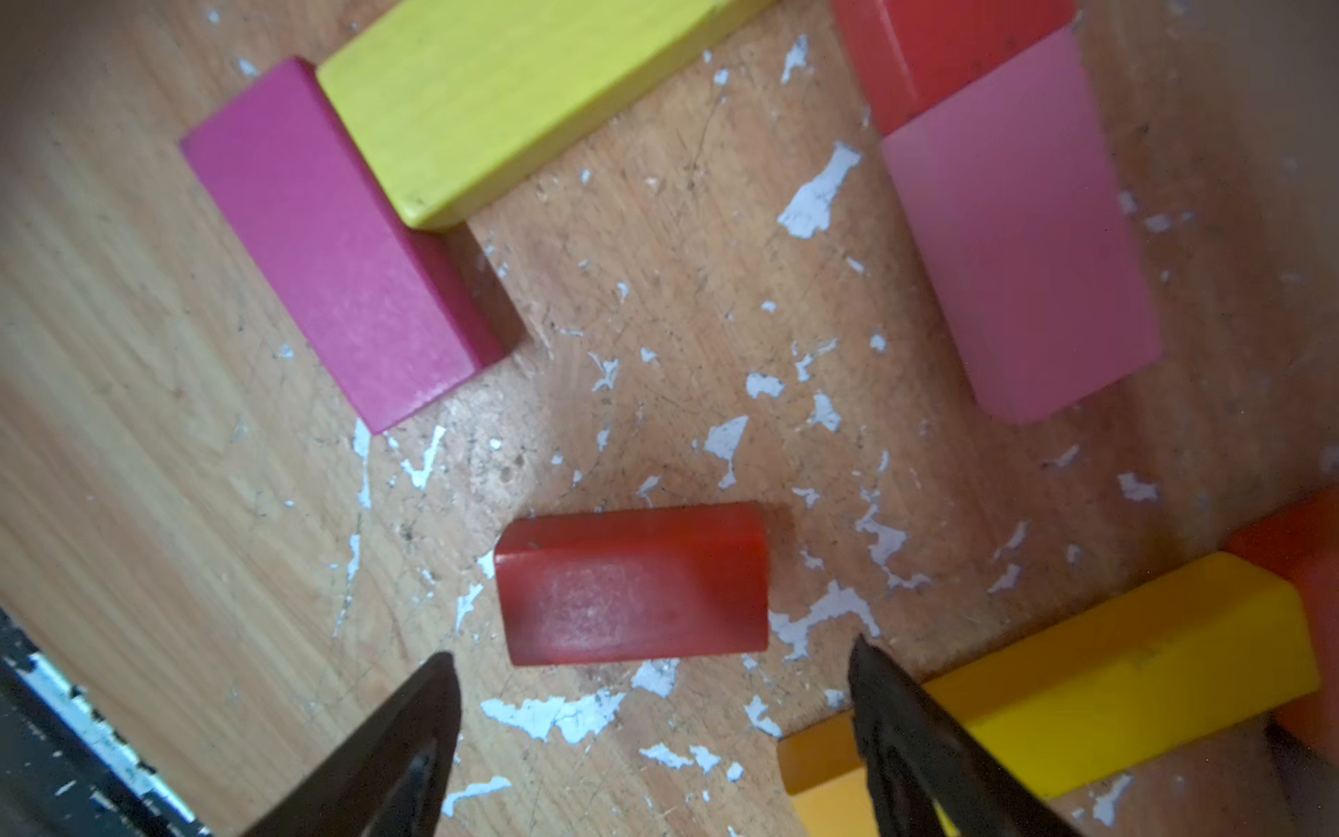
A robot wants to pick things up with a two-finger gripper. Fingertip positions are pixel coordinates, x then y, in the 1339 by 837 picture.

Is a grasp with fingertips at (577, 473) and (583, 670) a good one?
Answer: Yes

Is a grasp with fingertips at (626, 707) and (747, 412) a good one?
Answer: Yes

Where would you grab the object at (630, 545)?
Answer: [[626, 467], [644, 670]]

